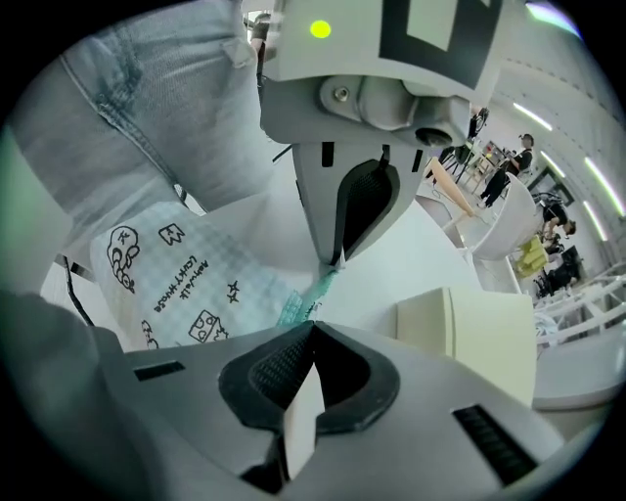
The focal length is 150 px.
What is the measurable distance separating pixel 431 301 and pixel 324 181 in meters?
0.12

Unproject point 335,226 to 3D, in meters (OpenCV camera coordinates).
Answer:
(0.016, -0.017, 0.114)

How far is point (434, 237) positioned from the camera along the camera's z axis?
187mm

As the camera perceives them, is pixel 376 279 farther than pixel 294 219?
No

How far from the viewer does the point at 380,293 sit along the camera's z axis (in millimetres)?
135

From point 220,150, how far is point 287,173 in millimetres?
101

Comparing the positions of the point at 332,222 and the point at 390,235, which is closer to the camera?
the point at 332,222

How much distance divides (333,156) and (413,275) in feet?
0.49

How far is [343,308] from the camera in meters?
0.12

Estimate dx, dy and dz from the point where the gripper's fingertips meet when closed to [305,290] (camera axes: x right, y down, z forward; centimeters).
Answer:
(-0.1, -1.6, 1.9)

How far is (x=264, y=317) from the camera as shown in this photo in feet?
0.32

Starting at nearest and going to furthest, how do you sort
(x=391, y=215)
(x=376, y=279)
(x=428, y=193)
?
1. (x=391, y=215)
2. (x=376, y=279)
3. (x=428, y=193)

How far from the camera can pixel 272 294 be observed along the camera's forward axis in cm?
10.9

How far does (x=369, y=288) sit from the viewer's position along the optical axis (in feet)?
0.45

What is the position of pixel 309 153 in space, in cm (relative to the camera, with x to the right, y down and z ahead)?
(-0.3, -5.7, 8.1)

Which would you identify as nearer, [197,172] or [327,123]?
[327,123]

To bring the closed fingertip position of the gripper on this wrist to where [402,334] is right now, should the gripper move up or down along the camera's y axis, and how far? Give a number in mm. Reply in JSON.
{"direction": "down", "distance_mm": 21}

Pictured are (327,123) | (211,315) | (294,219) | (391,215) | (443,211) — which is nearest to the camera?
(327,123)

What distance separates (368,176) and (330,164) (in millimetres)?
37

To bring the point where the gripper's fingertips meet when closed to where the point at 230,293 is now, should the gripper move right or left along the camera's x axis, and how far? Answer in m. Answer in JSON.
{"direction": "left", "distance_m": 0.056}

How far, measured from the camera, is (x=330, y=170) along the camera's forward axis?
0.09 m

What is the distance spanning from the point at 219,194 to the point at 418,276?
0.27m

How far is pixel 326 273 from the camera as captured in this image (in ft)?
0.45

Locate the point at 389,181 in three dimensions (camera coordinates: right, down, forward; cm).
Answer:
(5.8, -5.2, 10.3)

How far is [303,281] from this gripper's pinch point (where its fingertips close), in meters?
0.03

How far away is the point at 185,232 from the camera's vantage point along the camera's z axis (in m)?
0.09
